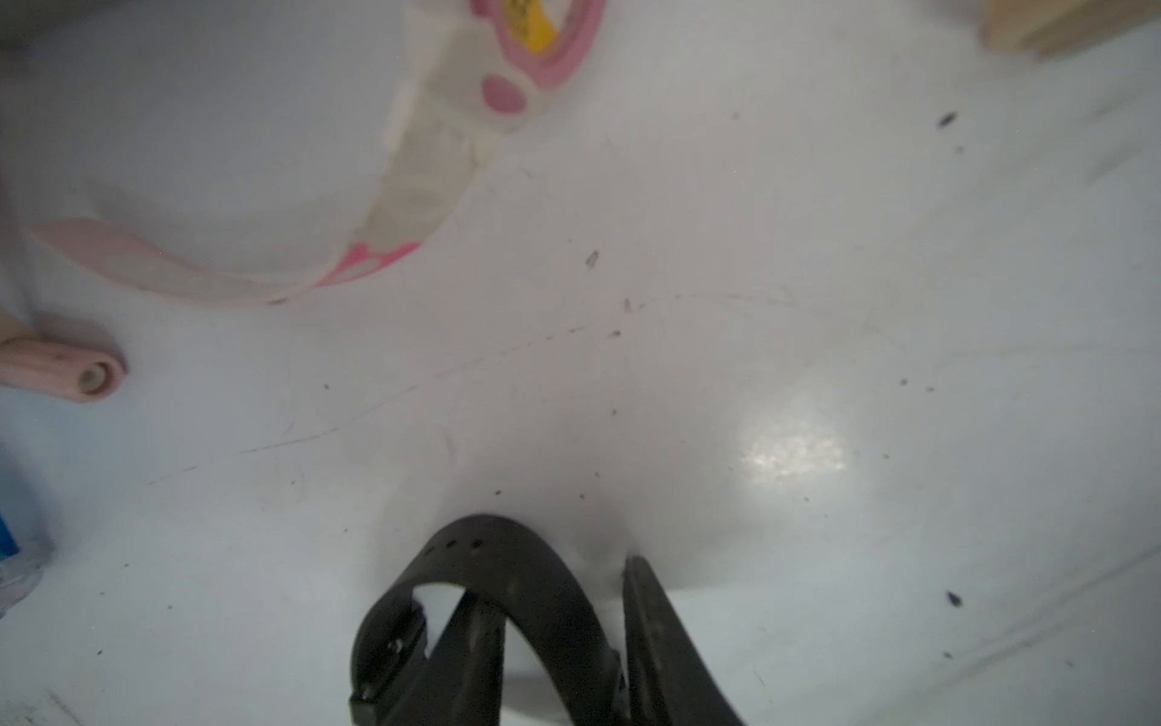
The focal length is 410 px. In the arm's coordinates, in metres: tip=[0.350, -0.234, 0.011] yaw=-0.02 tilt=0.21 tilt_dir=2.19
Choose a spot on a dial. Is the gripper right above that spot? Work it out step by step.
Dial: at (386, 654)
Where the gripper would land: (575, 584)
Error right in the picture: about -0.048 m
Error up in the picture: about -0.021 m
Picture right, in the arm's axes = (cos(yaw), sin(yaw)) = (cos(-0.02), sin(-0.02)) = (1.000, -0.020)
Picture up, in the arm's axes = (-sin(yaw), cos(yaw)) = (0.020, 1.000)
Move = error right * picture right + error up * picture up = -0.048 * (1.000, -0.020) + (-0.021) * (0.020, 1.000) = (-0.048, -0.020) m
Target = tip + move = (0.350, -0.234) + (-0.048, -0.020) = (0.302, -0.254) m
Distance to move = sqrt((-0.048)^2 + (-0.020)^2) = 0.052 m
Lined up (within 0.02 m)? 0.052 >= 0.02, so no
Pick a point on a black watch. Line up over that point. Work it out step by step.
Black watch: at (502, 566)
Where the gripper would land: (575, 584)
Error right in the picture: about -0.014 m
Error up in the picture: about 0.012 m
Picture right, in the arm's axes = (cos(yaw), sin(yaw)) = (cos(-0.02), sin(-0.02)) = (1.000, -0.020)
Picture up, in the arm's axes = (-sin(yaw), cos(yaw)) = (0.020, 1.000)
Move = error right * picture right + error up * picture up = -0.014 * (1.000, -0.020) + 0.012 * (0.020, 1.000) = (-0.014, 0.012) m
Target = tip + move = (0.350, -0.234) + (-0.014, 0.012) = (0.336, -0.222) m
Distance to move = sqrt((-0.014)^2 + 0.012^2) = 0.018 m
Lined up to begin with (within 0.02 m)? 0.018 < 0.02, so yes
